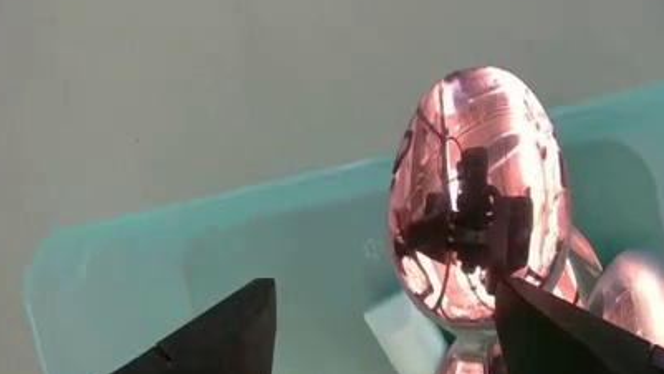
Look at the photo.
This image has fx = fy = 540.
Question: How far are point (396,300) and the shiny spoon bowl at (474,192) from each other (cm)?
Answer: Roughly 7.3 centimetres

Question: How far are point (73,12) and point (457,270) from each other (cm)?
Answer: Roughly 18.0 centimetres

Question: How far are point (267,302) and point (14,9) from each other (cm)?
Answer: Roughly 19.2 centimetres

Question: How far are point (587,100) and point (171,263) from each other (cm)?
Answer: Roughly 15.7 centimetres

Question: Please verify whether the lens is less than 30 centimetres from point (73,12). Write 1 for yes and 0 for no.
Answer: 1

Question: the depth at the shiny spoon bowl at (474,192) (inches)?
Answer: Roughly 4.5 inches

